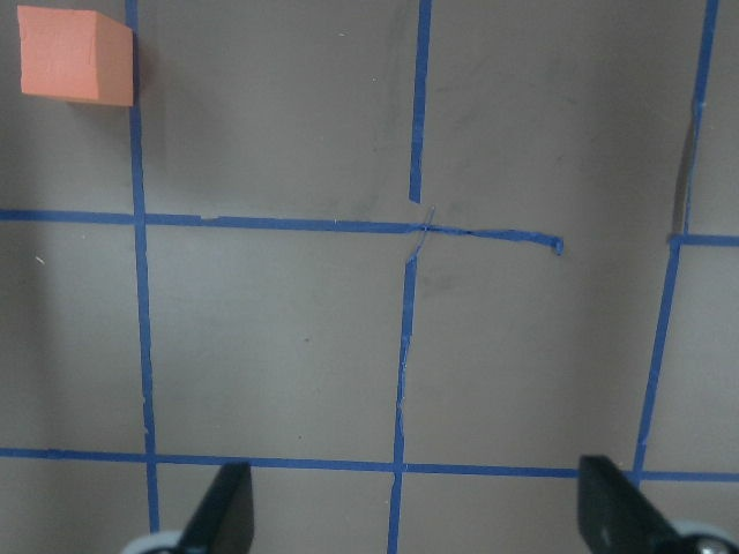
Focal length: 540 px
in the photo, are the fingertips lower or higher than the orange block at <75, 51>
Lower.
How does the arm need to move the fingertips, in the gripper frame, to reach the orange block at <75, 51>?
23.5cm left, 20.2cm up and 25.7cm forward.
